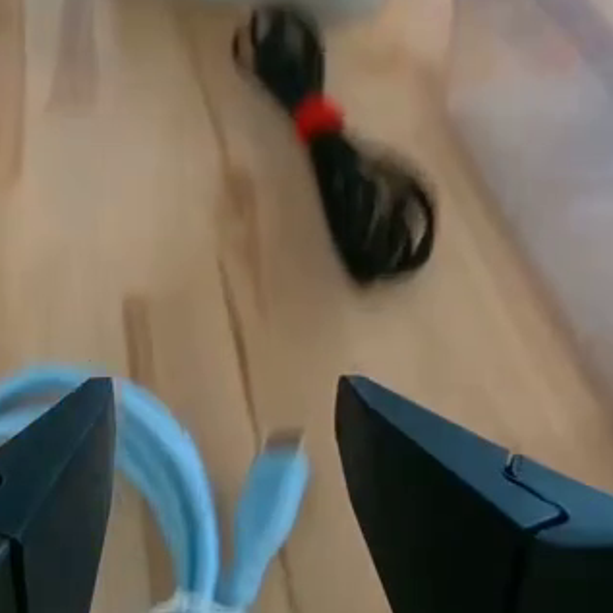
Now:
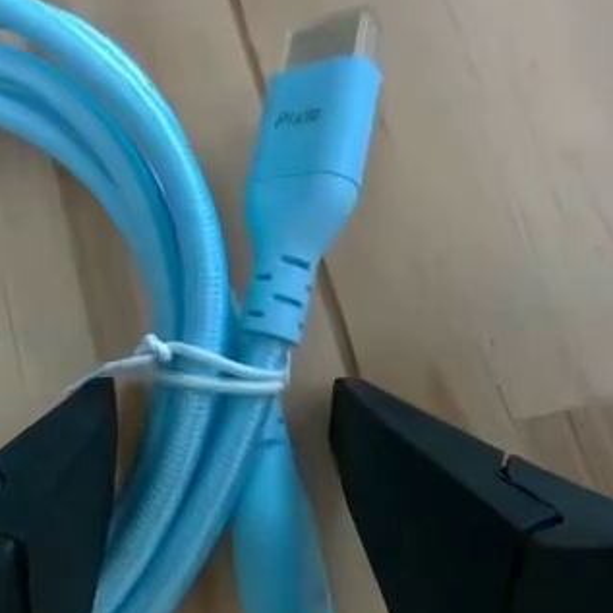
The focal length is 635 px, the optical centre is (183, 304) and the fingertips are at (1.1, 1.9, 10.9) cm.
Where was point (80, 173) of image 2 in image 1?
[149, 498]
